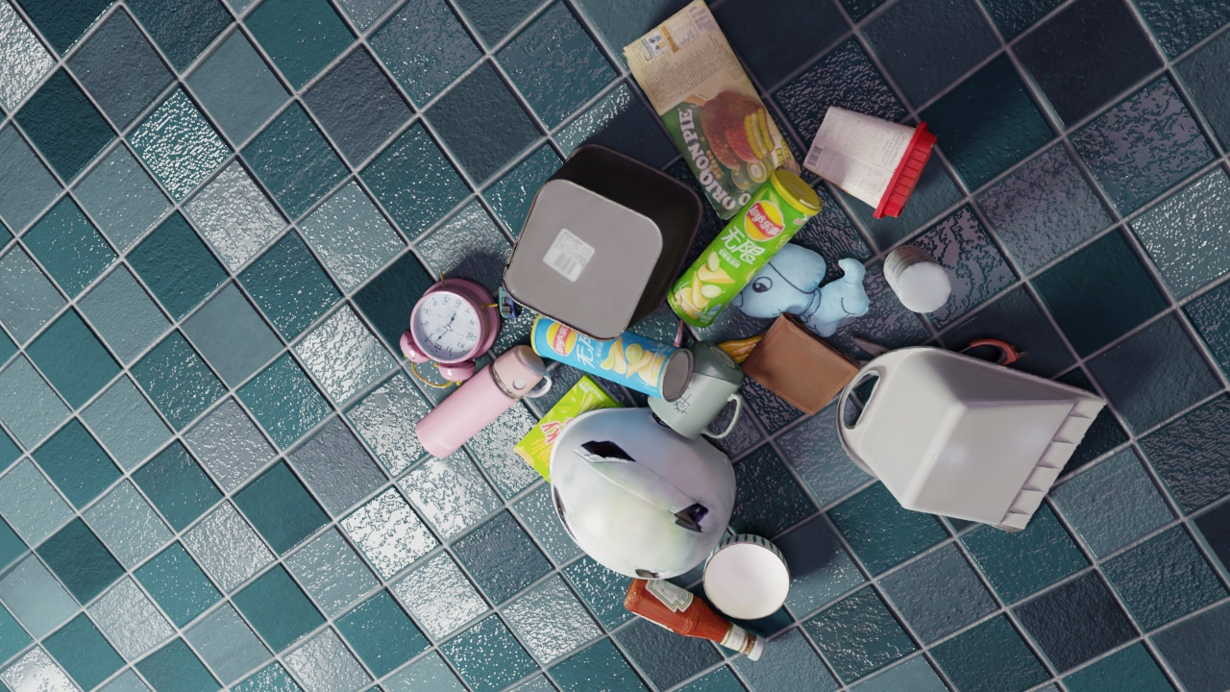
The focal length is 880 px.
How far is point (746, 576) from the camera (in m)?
1.182
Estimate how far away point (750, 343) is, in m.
1.143
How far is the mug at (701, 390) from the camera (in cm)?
113.2
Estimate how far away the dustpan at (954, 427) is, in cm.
112.4
